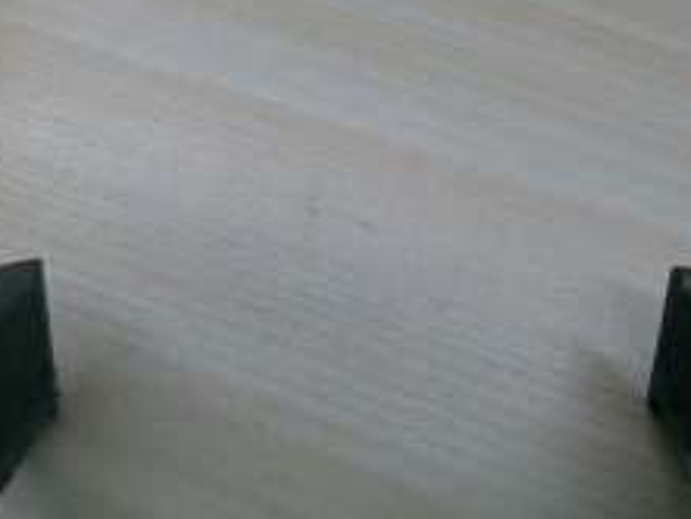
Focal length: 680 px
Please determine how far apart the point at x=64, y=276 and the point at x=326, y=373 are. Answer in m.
0.045
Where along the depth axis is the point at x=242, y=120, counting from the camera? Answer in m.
0.125
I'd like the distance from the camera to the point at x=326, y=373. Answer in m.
0.105
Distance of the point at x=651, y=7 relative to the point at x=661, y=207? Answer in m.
0.050
